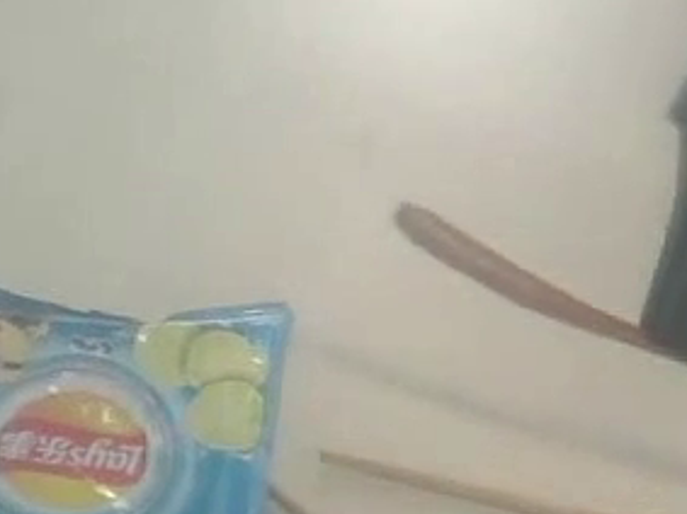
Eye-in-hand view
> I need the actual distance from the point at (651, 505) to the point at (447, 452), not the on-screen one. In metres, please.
0.076 metres.
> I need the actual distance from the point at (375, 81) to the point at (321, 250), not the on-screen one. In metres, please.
0.103 metres.
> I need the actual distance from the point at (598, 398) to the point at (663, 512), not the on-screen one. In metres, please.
0.050 metres.
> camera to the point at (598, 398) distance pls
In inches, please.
17.2 inches.
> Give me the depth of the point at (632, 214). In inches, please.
19.8 inches.
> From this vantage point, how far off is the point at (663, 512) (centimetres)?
41.0 centimetres.
